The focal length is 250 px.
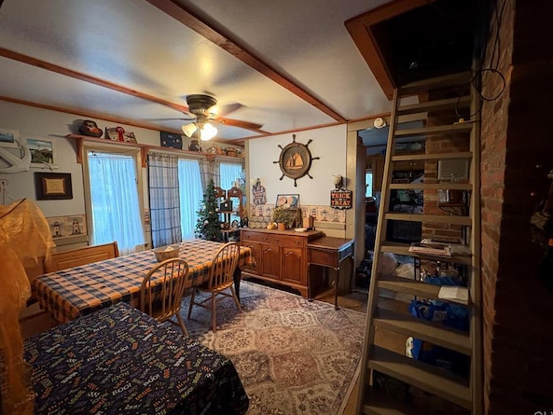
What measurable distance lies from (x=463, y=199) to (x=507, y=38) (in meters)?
1.22

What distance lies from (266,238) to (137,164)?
207 cm

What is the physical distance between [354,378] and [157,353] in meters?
1.56

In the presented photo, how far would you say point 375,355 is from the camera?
1542 mm

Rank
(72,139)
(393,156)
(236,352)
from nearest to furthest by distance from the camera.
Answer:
(393,156)
(236,352)
(72,139)

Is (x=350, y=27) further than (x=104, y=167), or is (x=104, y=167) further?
(x=104, y=167)

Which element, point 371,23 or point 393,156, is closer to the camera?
point 371,23

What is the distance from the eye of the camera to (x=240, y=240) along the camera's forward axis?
401 cm

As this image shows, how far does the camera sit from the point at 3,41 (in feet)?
4.59

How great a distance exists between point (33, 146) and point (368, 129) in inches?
151

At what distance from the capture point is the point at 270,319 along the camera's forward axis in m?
2.76

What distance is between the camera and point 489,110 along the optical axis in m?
1.33

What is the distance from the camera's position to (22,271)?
0.77 meters

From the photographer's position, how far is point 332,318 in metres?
2.79

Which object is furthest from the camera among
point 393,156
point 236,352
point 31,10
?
point 236,352

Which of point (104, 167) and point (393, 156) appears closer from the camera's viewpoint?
point (393, 156)

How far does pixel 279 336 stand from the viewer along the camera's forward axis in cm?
246

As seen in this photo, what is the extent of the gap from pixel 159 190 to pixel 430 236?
3.45m

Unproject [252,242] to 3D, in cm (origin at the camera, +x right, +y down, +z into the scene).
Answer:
(-38, 54, 378)

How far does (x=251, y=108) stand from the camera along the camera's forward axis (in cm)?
272

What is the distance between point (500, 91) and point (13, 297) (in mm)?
1941

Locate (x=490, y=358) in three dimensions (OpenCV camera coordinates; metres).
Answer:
(0.89, 0.63, 1.05)

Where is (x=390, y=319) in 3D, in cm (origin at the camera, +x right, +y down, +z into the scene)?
(69, 68, 151)
